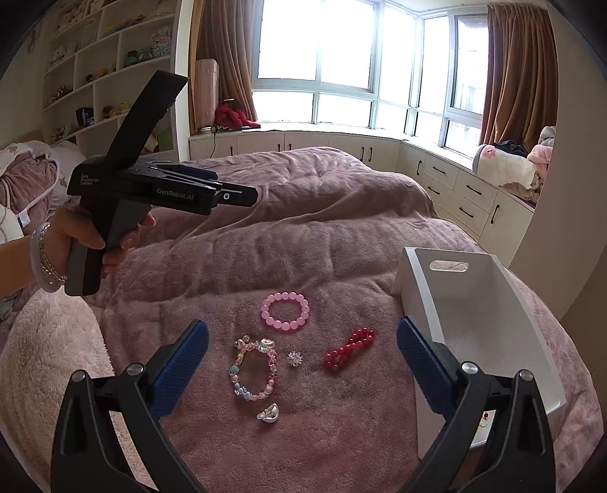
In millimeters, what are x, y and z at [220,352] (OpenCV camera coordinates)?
(-112, 134, 279)

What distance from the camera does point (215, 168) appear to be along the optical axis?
94.4 cm

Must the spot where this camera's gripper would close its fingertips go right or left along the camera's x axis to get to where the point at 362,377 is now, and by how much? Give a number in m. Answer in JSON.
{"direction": "right", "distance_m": 0.074}

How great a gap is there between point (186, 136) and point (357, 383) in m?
1.700

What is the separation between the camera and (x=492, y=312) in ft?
0.917

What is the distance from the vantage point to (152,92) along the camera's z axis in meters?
0.112

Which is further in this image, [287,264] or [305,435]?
[287,264]

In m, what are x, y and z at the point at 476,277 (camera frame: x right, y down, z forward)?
(0.309, 0.045, 0.330)

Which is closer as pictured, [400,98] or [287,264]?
[287,264]

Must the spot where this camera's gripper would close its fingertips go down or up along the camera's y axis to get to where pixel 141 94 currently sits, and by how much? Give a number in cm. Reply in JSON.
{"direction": "up", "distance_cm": 15.0}

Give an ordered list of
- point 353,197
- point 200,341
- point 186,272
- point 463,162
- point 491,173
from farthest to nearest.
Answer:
point 463,162 > point 491,173 > point 353,197 > point 186,272 > point 200,341

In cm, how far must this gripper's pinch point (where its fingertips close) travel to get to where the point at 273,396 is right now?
17.8

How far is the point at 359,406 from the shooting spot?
227 mm

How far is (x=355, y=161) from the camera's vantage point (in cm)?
96.5

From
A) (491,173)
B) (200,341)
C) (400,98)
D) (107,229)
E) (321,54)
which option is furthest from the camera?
(400,98)

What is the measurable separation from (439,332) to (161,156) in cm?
148.3

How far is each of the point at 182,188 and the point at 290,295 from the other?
26.3 centimetres

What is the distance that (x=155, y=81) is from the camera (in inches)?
4.28

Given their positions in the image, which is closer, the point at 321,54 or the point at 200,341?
the point at 200,341

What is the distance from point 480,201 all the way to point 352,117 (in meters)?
1.680

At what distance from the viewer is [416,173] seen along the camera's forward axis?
1.721 metres

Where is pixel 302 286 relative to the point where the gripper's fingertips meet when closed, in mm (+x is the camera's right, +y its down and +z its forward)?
(-2, 20, 258)

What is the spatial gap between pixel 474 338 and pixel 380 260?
0.767 ft

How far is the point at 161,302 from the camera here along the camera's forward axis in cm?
33.0

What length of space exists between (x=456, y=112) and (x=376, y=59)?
3.349 ft

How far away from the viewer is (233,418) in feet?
0.689

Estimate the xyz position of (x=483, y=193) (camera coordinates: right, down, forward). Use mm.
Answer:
(1140, -372, 1121)
